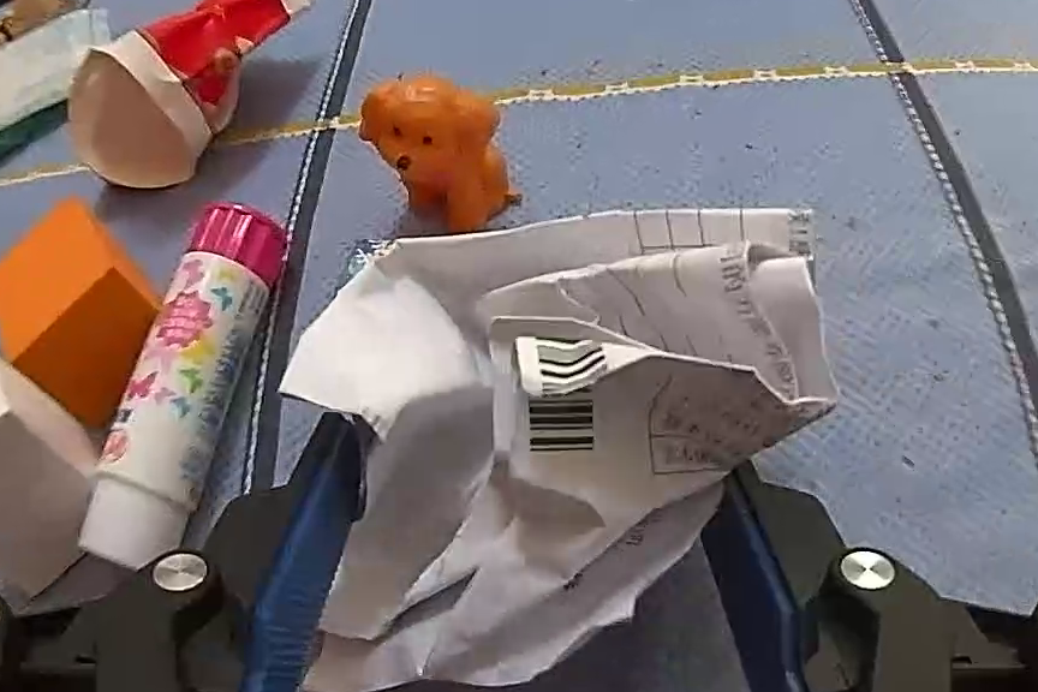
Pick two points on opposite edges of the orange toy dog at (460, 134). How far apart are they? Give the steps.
Physical size ≈ 2.7 cm
Endpoints: (397, 178), (497, 109)
Size in pixels = √((497 − 397)² + (178 − 109)²) = 121 px
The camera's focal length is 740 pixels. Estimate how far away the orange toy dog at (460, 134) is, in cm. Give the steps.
Depth = focal length × physical size / size in pixels = 740 × 2.7 / 121 = 16.5 cm
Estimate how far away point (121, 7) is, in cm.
29.3
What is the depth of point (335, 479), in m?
0.097
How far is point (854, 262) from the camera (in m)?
0.151
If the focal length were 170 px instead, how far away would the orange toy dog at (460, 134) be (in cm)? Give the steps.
Depth = focal length × physical size / size in pixels = 170 × 2.7 / 121 = 3.8 cm
